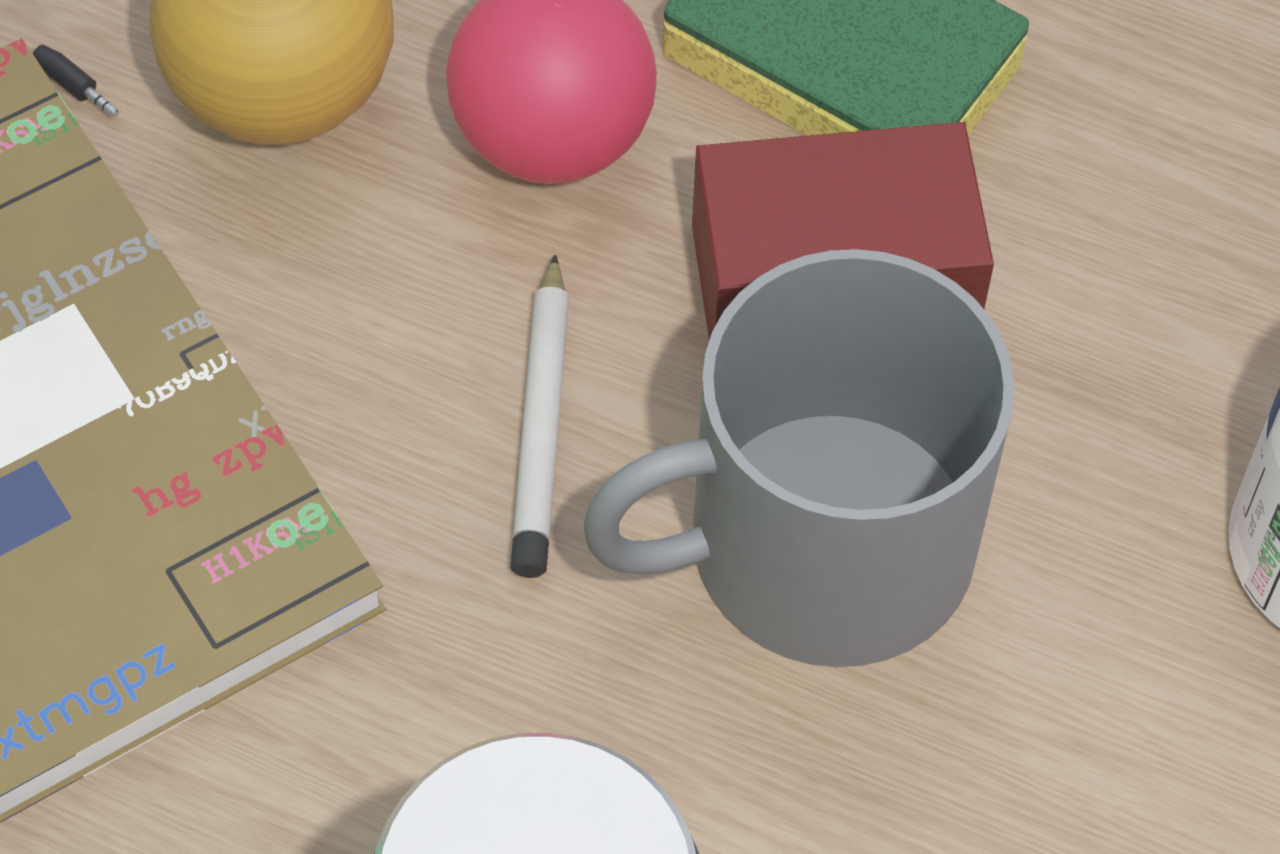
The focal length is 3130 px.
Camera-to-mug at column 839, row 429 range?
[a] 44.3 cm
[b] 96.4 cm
b
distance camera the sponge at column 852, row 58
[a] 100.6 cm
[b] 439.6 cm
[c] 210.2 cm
a
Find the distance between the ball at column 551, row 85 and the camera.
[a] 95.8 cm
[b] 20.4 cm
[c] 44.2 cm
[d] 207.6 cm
a
